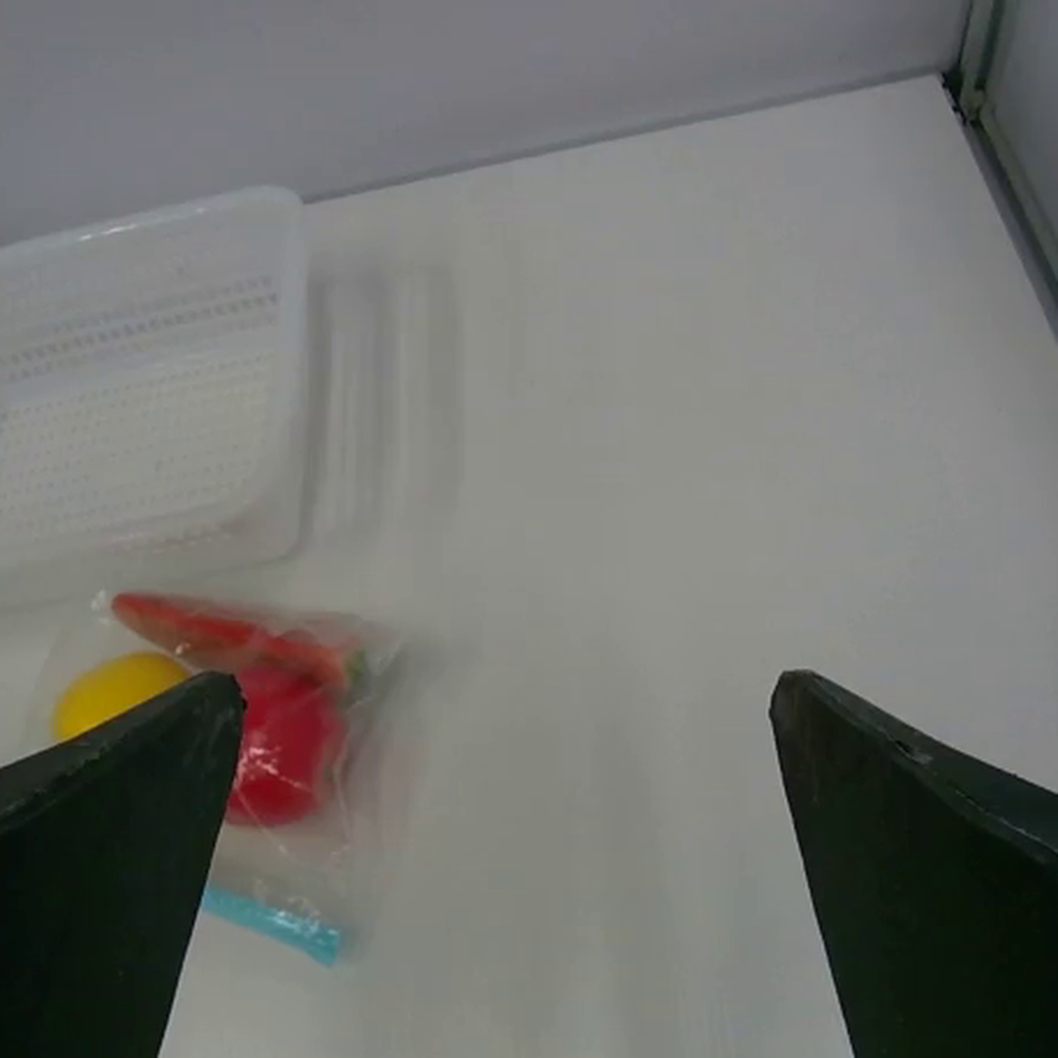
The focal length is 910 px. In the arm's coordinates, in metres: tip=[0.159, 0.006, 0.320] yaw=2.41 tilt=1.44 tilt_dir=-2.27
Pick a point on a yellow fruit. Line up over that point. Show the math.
Yellow fruit: at (126, 681)
Spot straight below the gripper: (657, 967)
Gap right in the picture ≈ -0.255 m
Gap up in the picture ≈ 0.133 m
Picture right, in the arm's axes = (cos(yaw), sin(yaw)) = (cos(2.41), sin(2.41)) = (-0.744, 0.668)
Picture up, in the arm's axes = (-sin(yaw), cos(yaw)) = (-0.668, -0.744)
Move = gap right × picture right + gap up × picture up = -0.255 × (-0.744, 0.668) + 0.133 × (-0.668, -0.744) = (0.101, -0.269) m
New position = tip + move = (0.159, 0.006) + (0.101, -0.269) = (0.260, -0.263) m
Length of the move = √(0.101² + (-0.269)²) = 0.287 m
Lined up before moving (within 0.02 m)? 0.287 ≥ 0.02, so no
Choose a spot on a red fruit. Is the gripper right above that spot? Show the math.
Red fruit: at (290, 723)
Spot straight below the gripper: (657, 967)
Gap right in the picture ≈ -0.162 m
Gap up in the picture ≈ 0.104 m
Picture right, in the arm's axes = (cos(yaw), sin(yaw)) = (cos(2.41), sin(2.41)) = (-0.744, 0.668)
Picture up, in the arm's axes = (-sin(yaw), cos(yaw)) = (-0.668, -0.744)
Move = gap right × picture right + gap up × picture up = -0.162 × (-0.744, 0.668) + 0.104 × (-0.668, -0.744) = (0.051, -0.186) m
New position = tip + move = (0.159, 0.006) + (0.051, -0.186) = (0.210, -0.180) m
Length of the move = √(0.051² + (-0.186)²) = 0.193 m
Lined up (within 0.02 m)? 0.193 ≥ 0.02, so no
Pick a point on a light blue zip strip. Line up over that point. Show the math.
Light blue zip strip: at (302, 931)
Spot straight below the gripper: (657, 967)
Gap right in the picture ≈ -0.169 m
Gap up in the picture ≈ 0.019 m
Picture right, in the arm's axes = (cos(yaw), sin(yaw)) = (cos(2.41), sin(2.41)) = (-0.744, 0.668)
Picture up, in the arm's axes = (-sin(yaw), cos(yaw)) = (-0.668, -0.744)
Move = gap right × picture right + gap up × picture up = -0.169 × (-0.744, 0.668) + 0.019 × (-0.668, -0.744) = (0.113, -0.127) m
New position = tip + move = (0.159, 0.006) + (0.113, -0.127) = (0.272, -0.121) m
Length of the move = √(0.113² + (-0.127)²) = 0.170 m
Lined up before moving (within 0.02 m)? 0.170 ≥ 0.02, so no
